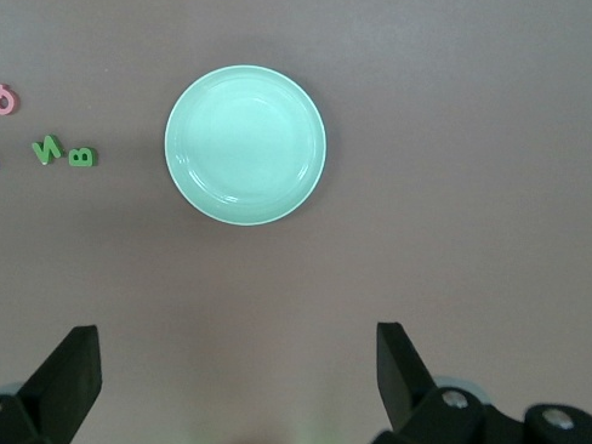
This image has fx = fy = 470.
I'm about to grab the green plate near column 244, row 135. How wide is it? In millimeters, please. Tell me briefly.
Maybe 197 mm.
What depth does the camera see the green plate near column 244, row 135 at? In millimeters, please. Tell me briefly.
Estimated at 595 mm.
